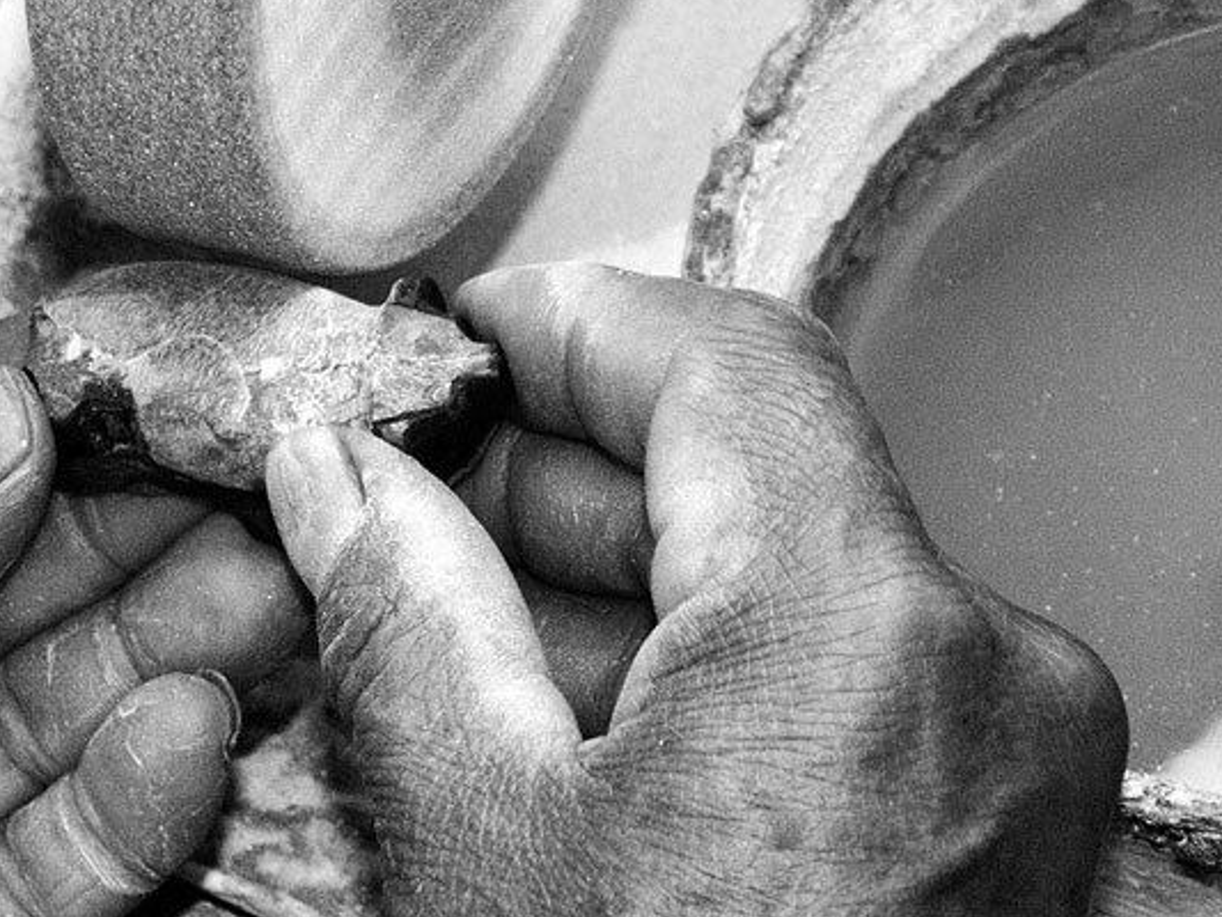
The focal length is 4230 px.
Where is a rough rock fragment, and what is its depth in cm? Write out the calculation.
Location: (246, 374)
Edge pixels: (26, 370), (500, 374)
Apparent size = sqrt((500 - 26)^2 + (374 - 370)^2) = 474 px
Actual size: about 7.0 cm
Distance = focal length * actual size / apparent size = 4230 * 7.0 / 474 = 62.5 cm
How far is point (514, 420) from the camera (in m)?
0.634
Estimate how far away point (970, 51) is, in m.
0.681
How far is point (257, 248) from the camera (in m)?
0.637
